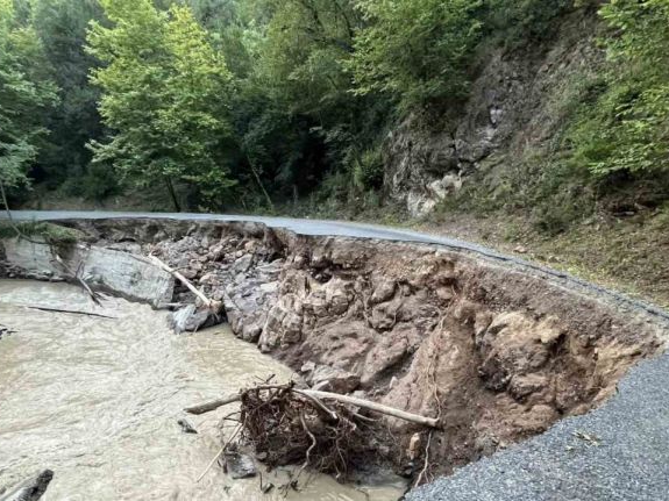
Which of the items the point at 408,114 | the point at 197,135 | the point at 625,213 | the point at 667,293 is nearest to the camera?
the point at 667,293

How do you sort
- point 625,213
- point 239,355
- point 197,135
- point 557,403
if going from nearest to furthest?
point 557,403 < point 625,213 < point 239,355 < point 197,135

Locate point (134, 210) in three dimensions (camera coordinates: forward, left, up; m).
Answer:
(22.89, 11.52, 2.27)

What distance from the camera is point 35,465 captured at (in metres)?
5.50

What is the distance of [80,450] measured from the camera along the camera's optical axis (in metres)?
5.84

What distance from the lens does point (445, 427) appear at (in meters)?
5.37

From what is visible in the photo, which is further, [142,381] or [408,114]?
[408,114]

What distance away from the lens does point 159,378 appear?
8114mm

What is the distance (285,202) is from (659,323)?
1726cm

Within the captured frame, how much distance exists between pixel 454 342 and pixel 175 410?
4809 mm

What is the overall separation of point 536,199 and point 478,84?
516 centimetres

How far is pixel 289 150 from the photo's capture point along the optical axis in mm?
20767

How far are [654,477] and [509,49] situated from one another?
12890 mm

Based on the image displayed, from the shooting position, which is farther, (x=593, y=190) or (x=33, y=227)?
(x=33, y=227)

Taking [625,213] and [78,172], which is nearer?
[625,213]

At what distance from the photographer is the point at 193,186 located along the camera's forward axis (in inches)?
858

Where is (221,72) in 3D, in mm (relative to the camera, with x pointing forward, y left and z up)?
(19623, 5533, 8689)

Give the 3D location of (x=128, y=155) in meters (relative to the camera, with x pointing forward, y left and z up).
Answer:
(20.71, 10.73, 4.96)

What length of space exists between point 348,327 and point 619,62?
769 cm

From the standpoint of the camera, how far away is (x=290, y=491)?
5219 mm

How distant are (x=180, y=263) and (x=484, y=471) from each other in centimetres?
1283

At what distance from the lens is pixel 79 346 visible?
9672 millimetres

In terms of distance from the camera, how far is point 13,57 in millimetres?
20897
